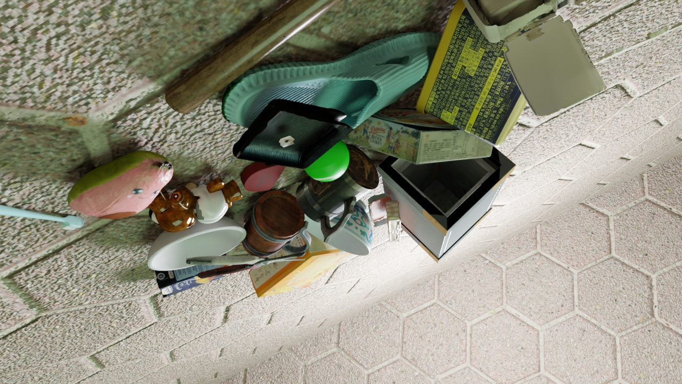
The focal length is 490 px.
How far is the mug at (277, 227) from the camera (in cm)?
79.5
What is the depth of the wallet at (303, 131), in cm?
52.3
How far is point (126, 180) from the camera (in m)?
0.50
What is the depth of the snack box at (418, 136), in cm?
63.3
